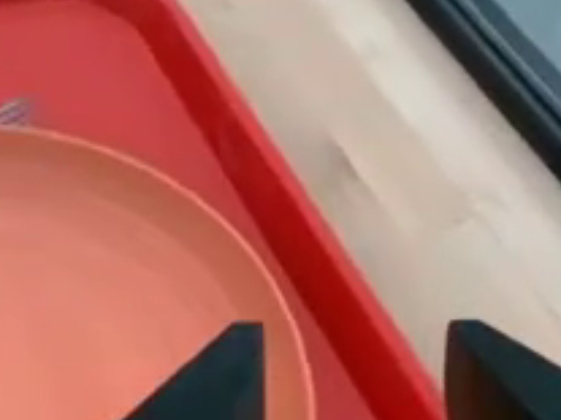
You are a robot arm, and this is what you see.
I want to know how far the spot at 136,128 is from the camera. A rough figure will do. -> 43 centimetres
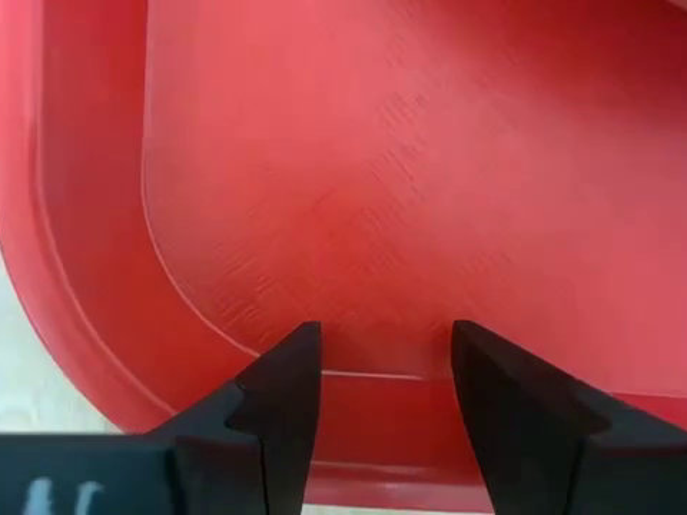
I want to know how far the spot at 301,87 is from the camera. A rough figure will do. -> 10 centimetres
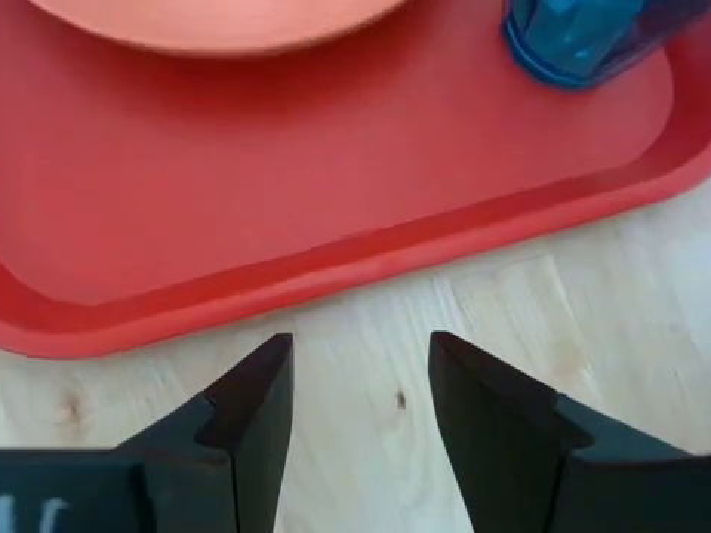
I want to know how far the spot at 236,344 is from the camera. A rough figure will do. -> 18 centimetres
